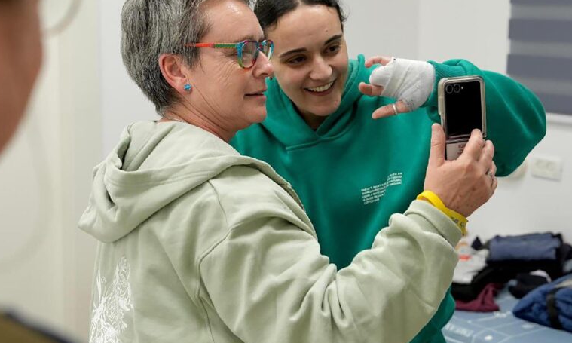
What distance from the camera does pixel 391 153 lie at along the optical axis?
71.1 inches

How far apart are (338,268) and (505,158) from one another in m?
0.43

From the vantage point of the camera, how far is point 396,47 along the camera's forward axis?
13.1 ft

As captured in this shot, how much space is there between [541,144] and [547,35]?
0.44 metres

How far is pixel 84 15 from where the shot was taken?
2933 millimetres

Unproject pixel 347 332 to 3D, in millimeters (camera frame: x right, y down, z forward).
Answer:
(82, 217, 1149)

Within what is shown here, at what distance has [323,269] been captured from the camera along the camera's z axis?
1180 mm

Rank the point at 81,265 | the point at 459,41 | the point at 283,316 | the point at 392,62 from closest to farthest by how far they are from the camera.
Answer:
the point at 283,316 → the point at 392,62 → the point at 81,265 → the point at 459,41

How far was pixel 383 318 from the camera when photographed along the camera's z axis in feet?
3.79

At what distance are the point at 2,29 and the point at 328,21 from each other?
4.69 ft

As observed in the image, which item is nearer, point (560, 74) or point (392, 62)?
point (392, 62)

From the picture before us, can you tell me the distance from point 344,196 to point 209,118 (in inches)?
17.8

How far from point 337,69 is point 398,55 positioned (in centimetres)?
225

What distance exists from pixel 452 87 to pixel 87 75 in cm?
180

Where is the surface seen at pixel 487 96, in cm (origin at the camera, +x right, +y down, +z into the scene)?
(42, -16, 175)

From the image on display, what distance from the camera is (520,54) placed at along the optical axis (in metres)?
3.58

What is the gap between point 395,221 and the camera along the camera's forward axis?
1.19 meters

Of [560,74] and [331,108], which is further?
[560,74]

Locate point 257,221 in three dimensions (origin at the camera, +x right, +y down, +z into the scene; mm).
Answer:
(-39, 68, 1159)

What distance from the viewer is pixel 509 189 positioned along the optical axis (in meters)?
3.66

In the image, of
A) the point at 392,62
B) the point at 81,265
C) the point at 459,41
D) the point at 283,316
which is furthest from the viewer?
the point at 459,41

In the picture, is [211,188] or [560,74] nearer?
[211,188]

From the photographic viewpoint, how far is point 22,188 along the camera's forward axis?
2.94 m
